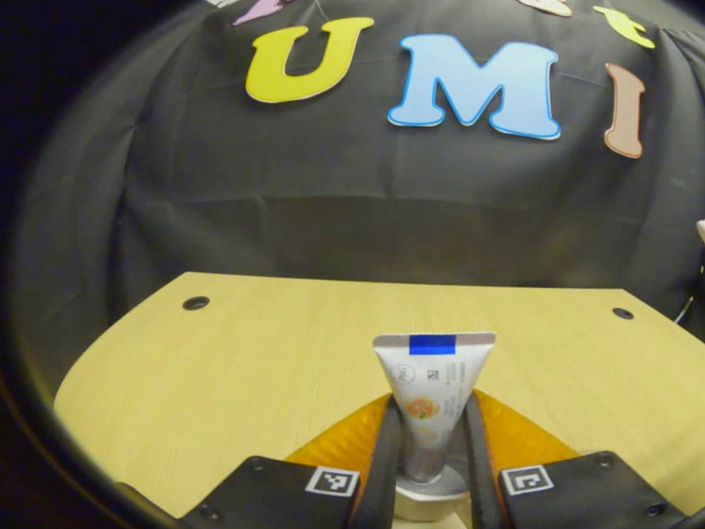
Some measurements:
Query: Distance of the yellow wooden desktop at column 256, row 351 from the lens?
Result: about 361 mm
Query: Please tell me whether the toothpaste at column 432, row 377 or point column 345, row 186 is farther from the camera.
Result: point column 345, row 186
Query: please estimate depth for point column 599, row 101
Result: about 377 mm
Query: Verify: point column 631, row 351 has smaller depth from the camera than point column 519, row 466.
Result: nope
